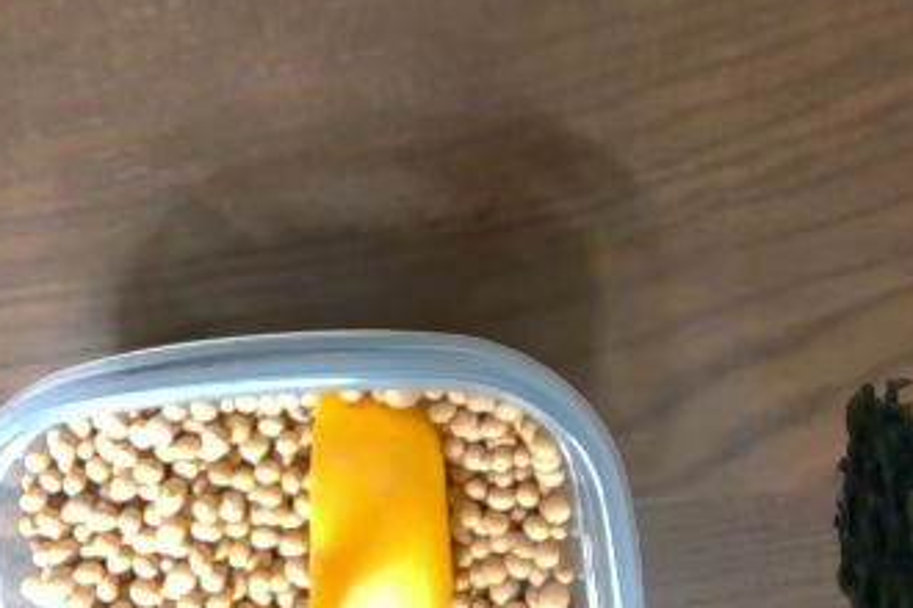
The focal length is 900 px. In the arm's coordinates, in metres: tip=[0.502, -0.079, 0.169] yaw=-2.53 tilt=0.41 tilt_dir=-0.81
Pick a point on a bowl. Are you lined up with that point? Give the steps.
Bowl: pixel (352, 360)
Going straight down, the gripper lands at: (395, 334)
Error right in the image ≈ -0.010 m
Error up in the image ≈ -0.005 m
Image right, in the arm's axes = (cos(yaw), sin(yaw)) = (cos(-2.53), sin(-2.53)) = (-0.819, -0.574)
Image up, in the arm's axes = (-sin(yaw), cos(yaw)) = (0.574, -0.819)
Move = error right × image right + error up × image up = -0.010 × (-0.819, -0.574) + (-0.005) × (0.574, -0.819) = (0.005, 0.010) m
Target = tip + move = (0.502, -0.079) + (0.005, 0.010) = (0.507, -0.069) m
Distance to move = √(0.005² + 0.010²) = 0.011 m
Lined up (within 0.02 m)? 0.011 < 0.02, so yes
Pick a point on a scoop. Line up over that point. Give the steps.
Scoop: pixel (383, 562)
Going straight down, the gripper lands at: (395, 334)
Error right in the image ≈ -0.002 m
Error up in the image ≈ -0.052 m
Image right, in the arm's axes = (cos(yaw), sin(yaw)) = (cos(-2.53), sin(-2.53)) = (-0.819, -0.574)
Image up, in the arm's axes = (-sin(yaw), cos(yaw)) = (0.574, -0.819)
Move = error right × image right + error up × image up = -0.002 × (-0.819, -0.574) + (-0.052) × (0.574, -0.819) = (-0.028, 0.044) m
Target = tip + move = (0.502, -0.079) + (-0.028, 0.044) = (0.474, -0.035) m
Distance to move = √((-0.028)² + 0.044²) = 0.052 m
Lined up to begin with (within 0.02 m)? 0.052 ≥ 0.02, so no
